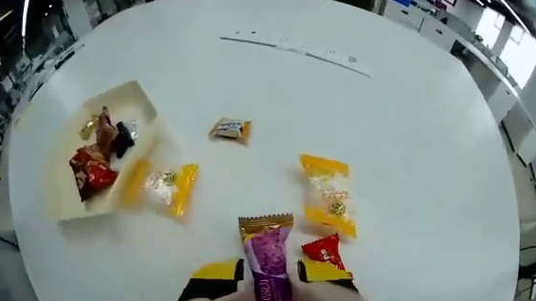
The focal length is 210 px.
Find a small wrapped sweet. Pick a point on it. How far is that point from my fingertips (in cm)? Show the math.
Where the fingertips would meet: pixel (296, 256), depth ≈ 12.8 cm
Small wrapped sweet: pixel (228, 129), depth ≈ 19.5 cm
Forward = object depth - fingertip depth = 19.5 - 12.8 = 6.7 cm
Right of the fingertips ≈ -6.2 cm
Down from the fingertips ≈ -9.9 cm
Straight-line distance = √(forward² + right² + down²) = √(6.7² + (-6.2)² + (-9.9)²) = 13.5 cm
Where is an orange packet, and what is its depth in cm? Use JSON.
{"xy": [327, 191], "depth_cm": 16.3}
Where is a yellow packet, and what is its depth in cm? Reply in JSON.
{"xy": [166, 186], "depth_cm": 15.3}
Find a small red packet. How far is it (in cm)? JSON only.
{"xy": [323, 249], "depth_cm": 14.4}
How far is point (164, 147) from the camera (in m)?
0.193
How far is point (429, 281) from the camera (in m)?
0.137
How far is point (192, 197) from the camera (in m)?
0.168
